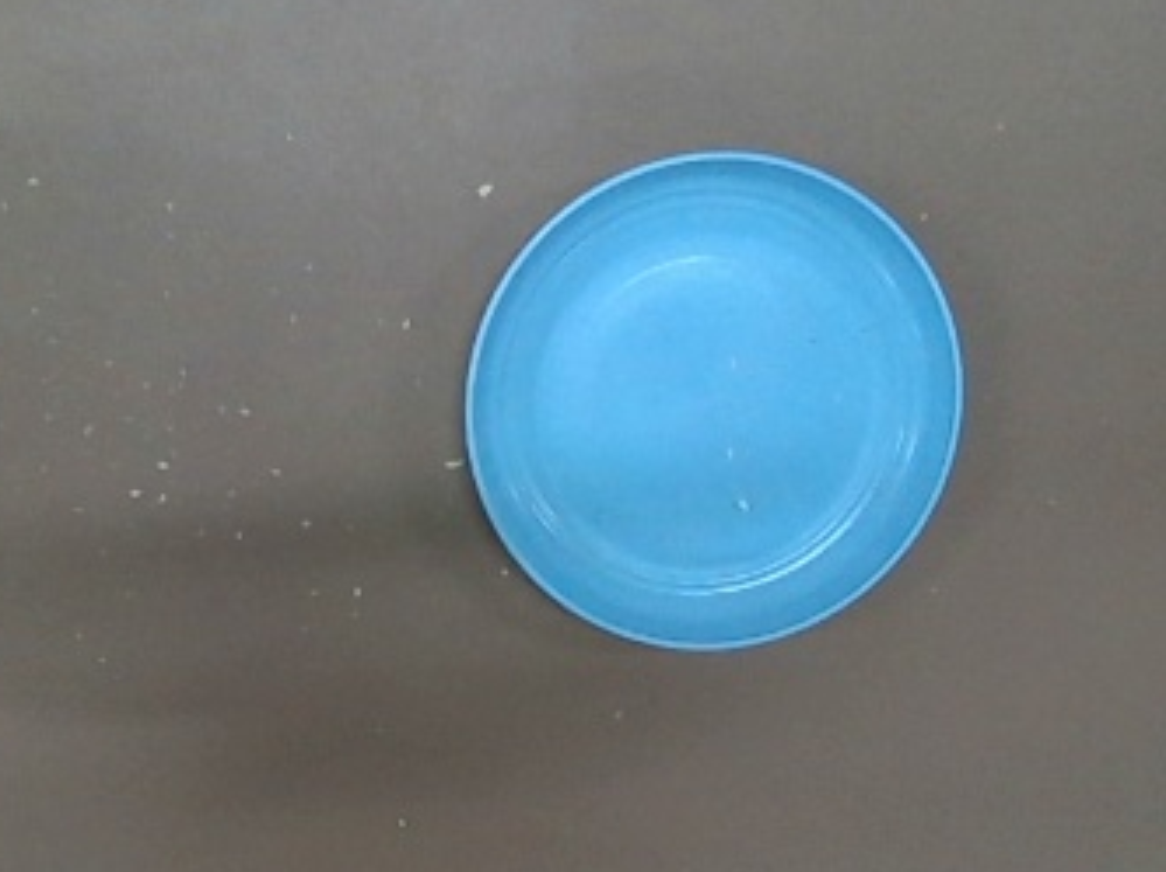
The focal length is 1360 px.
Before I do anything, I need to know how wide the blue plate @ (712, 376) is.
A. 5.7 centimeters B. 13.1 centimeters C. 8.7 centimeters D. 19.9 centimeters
D
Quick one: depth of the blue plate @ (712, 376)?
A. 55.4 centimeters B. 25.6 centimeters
A
